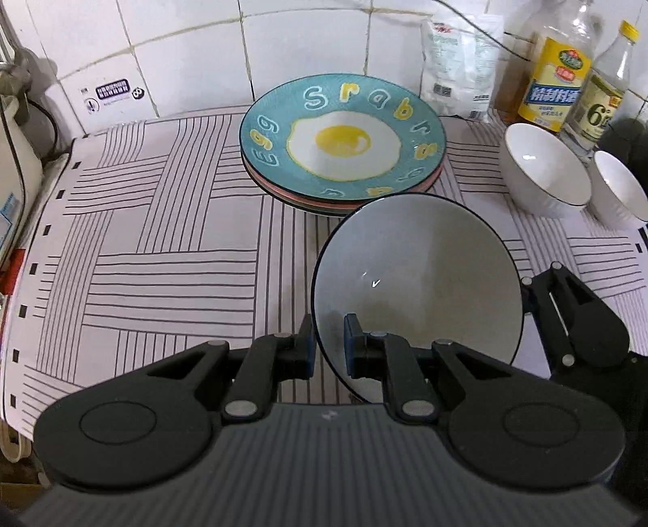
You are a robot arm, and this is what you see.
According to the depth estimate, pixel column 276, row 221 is 0.271 m from the camera.
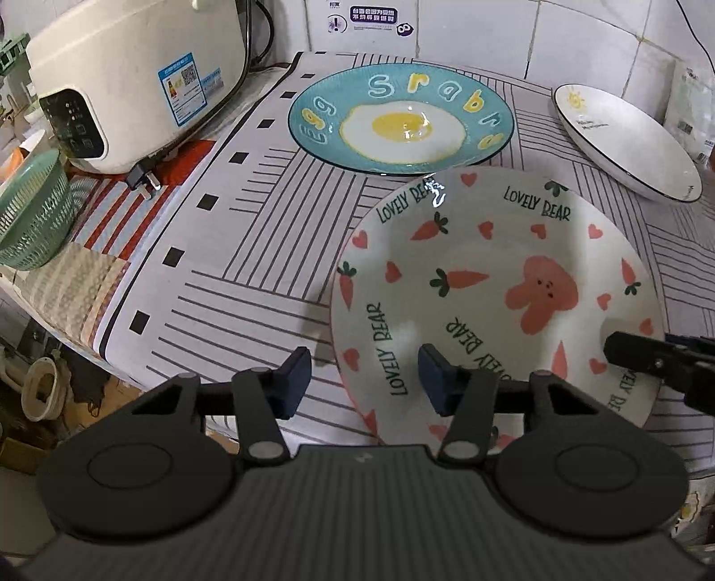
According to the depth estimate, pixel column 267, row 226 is 0.234 m from the camera.
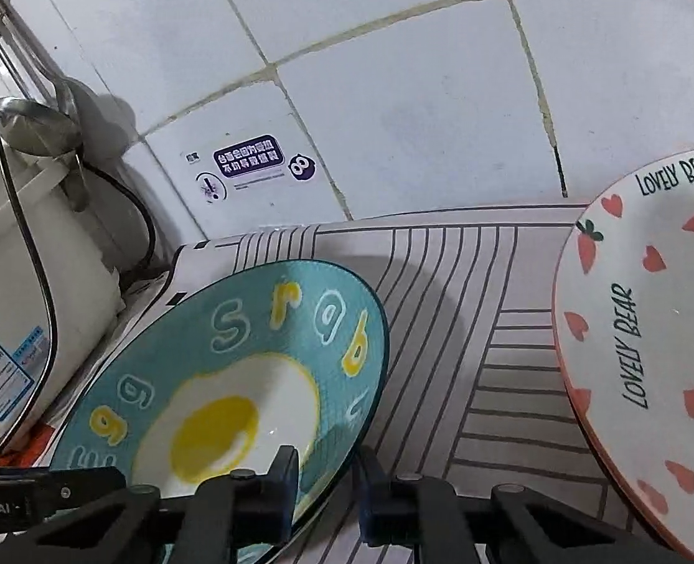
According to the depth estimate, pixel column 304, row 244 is 0.312 m from the camera.
